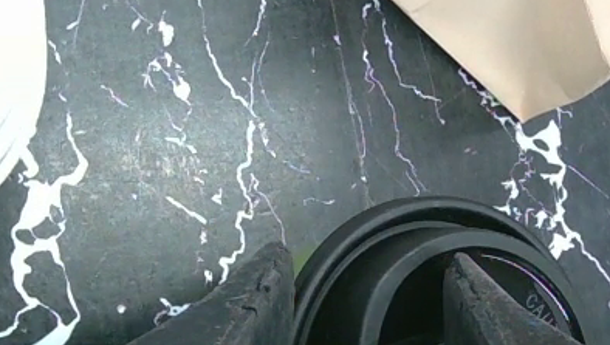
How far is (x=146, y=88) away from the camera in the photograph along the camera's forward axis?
251 mm

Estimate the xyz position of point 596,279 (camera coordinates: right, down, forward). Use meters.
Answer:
(0.144, 0.053, 0.315)

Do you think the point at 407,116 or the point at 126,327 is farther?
the point at 407,116

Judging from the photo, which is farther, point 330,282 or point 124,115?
point 124,115

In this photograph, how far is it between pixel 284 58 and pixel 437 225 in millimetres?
132

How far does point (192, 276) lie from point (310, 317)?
109mm

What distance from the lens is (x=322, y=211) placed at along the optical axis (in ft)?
0.89

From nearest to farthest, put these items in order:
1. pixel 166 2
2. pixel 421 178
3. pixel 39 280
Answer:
pixel 39 280, pixel 166 2, pixel 421 178

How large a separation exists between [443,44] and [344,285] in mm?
174

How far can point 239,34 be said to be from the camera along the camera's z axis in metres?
0.27

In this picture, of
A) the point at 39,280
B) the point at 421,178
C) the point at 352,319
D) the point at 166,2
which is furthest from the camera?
the point at 421,178

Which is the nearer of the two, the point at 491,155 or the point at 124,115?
the point at 124,115

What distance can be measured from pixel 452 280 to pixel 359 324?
0.02 m

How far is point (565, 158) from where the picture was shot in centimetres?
31.7

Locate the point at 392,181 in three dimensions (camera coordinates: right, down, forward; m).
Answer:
(0.038, 0.004, 0.282)

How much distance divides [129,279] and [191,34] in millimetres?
93

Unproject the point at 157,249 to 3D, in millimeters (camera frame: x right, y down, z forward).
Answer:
(-52, 28, 246)

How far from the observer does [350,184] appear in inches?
10.83

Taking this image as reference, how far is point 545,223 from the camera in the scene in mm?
308

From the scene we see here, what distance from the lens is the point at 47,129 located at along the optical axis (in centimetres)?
23.8

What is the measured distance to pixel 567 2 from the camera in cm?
25.0

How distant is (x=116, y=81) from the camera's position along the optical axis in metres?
0.25

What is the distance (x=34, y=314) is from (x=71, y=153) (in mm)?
55
